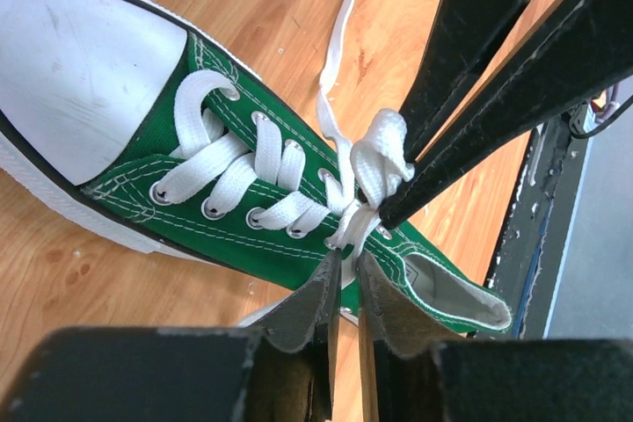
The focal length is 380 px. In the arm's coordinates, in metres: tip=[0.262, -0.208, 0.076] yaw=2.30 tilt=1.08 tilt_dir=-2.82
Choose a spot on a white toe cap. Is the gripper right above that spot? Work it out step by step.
White toe cap: at (76, 57)
Going straight down, the gripper lands at: (271, 251)
Gap right in the picture: about -0.090 m
Gap up in the picture: about 0.063 m
Picture right, in the arm's axes = (cos(yaw), sin(yaw)) = (cos(2.30), sin(2.30)) = (-0.666, 0.746)
Picture up, in the arm's axes = (-sin(yaw), cos(yaw)) = (-0.746, -0.666)
Move = gap right * picture right + gap up * picture up = -0.090 * (-0.666, 0.746) + 0.063 * (-0.746, -0.666) = (0.013, -0.109) m
New position = tip + move = (0.262, -0.208) + (0.013, -0.109) = (0.275, -0.317) m
Length of the move = sqrt(0.013^2 + (-0.109)^2) = 0.110 m
Lined up (within 0.02 m)? 0.110 >= 0.02, so no
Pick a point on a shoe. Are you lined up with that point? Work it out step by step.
Shoe: at (130, 122)
Going straight down, the gripper lands at: (271, 251)
Gap right in the picture: about -0.074 m
Gap up in the picture: about 0.046 m
Picture right, in the arm's axes = (cos(yaw), sin(yaw)) = (cos(2.30), sin(2.30)) = (-0.666, 0.746)
Picture up, in the arm's axes = (-sin(yaw), cos(yaw)) = (-0.746, -0.666)
Move = gap right * picture right + gap up * picture up = -0.074 * (-0.666, 0.746) + 0.046 * (-0.746, -0.666) = (0.015, -0.086) m
New position = tip + move = (0.262, -0.208) + (0.015, -0.086) = (0.277, -0.294) m
Length of the move = sqrt(0.015^2 + (-0.086)^2) = 0.087 m
Lined up (within 0.02 m)? 0.087 >= 0.02, so no
